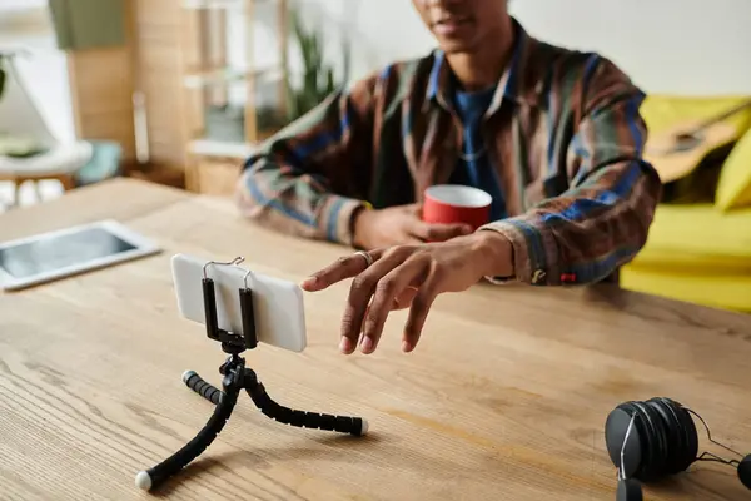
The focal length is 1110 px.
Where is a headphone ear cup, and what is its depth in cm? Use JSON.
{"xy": [650, 446], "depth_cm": 100.2}
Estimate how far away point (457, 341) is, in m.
1.262
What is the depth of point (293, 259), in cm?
149.5
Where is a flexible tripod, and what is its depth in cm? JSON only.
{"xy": [233, 391], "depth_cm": 107.3}
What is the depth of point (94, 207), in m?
1.685
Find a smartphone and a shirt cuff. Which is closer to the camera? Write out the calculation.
Smartphone: pixel (227, 289), depth ~ 102.8 cm
Shirt cuff: pixel (528, 252), depth ~ 129.2 cm
Comparison: 102.8 < 129.2
Answer: smartphone
